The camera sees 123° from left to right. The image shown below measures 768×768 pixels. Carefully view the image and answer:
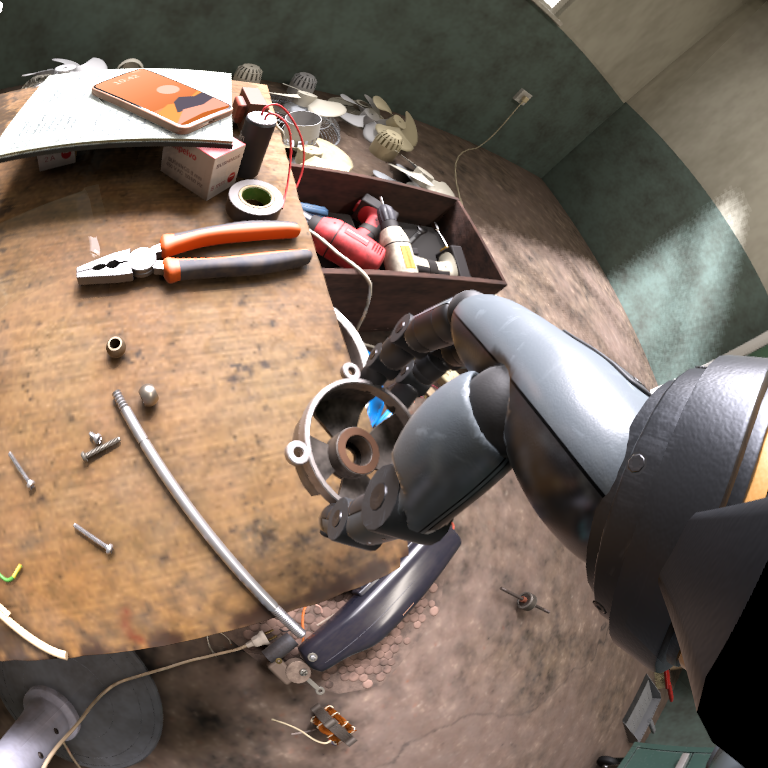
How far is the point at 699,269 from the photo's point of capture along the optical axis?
1401 mm

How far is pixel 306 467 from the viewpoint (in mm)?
155

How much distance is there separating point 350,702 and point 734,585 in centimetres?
68.6

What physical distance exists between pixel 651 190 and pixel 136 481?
2.556m

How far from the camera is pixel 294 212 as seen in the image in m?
0.341

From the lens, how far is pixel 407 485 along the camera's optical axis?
0.314 ft

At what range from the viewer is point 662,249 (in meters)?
1.570

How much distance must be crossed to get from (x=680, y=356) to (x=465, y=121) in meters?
1.815

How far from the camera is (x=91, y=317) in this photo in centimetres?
20.2

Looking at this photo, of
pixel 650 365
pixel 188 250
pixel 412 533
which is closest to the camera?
pixel 412 533

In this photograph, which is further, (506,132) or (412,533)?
(506,132)

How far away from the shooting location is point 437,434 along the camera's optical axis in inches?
3.50

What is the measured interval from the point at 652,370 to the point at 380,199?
2004 millimetres

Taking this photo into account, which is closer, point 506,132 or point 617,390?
point 617,390

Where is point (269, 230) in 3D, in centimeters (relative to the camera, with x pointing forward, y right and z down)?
(29.6, -10.5, -14.1)

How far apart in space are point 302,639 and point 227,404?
1.442 ft

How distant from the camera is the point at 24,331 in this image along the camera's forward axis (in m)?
0.168

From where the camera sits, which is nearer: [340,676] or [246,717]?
[246,717]

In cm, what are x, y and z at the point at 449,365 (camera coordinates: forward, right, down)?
(19.1, 3.5, -1.0)

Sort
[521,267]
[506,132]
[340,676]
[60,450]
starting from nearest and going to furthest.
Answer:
[60,450] < [340,676] < [521,267] < [506,132]

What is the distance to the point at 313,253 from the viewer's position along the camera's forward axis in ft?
1.086

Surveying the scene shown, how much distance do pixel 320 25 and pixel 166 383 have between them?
1501 mm

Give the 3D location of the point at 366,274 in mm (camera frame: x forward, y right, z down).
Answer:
(536, -27, -170)
